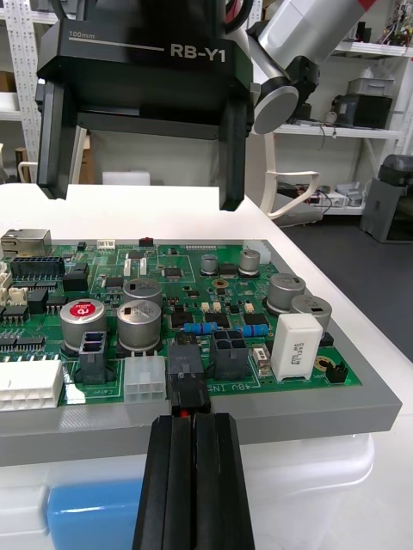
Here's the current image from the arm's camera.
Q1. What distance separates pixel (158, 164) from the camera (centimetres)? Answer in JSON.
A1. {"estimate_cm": 290.9}

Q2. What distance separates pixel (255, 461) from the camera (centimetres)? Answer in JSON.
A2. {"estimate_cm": 14.7}

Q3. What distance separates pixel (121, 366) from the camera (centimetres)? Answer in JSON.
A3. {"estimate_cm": 13.4}

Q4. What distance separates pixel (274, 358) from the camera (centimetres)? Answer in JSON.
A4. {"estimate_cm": 13.2}

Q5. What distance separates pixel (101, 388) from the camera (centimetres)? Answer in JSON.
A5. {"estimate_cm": 12.3}

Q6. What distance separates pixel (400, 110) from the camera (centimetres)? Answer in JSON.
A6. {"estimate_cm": 285.7}

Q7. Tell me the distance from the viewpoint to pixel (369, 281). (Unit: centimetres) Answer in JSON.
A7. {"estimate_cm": 234.4}

